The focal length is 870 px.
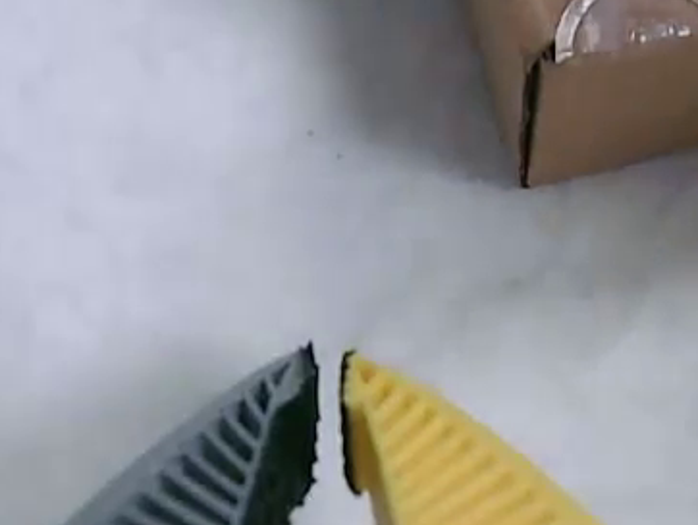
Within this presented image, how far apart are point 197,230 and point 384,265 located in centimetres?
4.1

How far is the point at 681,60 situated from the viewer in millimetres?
133

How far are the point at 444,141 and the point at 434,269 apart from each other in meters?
0.029

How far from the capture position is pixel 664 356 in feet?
0.523

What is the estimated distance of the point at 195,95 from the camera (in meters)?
0.195

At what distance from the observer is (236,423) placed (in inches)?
4.41

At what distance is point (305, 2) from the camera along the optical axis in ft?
0.650

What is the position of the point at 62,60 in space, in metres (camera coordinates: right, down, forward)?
(-0.067, -0.047, 0.203)

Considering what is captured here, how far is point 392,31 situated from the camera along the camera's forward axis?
0.630ft

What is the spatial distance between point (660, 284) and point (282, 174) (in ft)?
0.262

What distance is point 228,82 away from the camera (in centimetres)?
19.5

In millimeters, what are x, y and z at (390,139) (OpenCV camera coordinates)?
(9, -26, 184)

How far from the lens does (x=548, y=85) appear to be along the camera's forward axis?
0.132 m

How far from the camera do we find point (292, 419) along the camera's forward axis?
0.391 feet

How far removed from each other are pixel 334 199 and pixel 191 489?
0.092m

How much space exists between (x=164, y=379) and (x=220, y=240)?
0.099 feet

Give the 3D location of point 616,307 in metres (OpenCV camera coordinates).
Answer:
(0.050, 0.009, 0.163)

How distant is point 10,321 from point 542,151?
4.50 inches
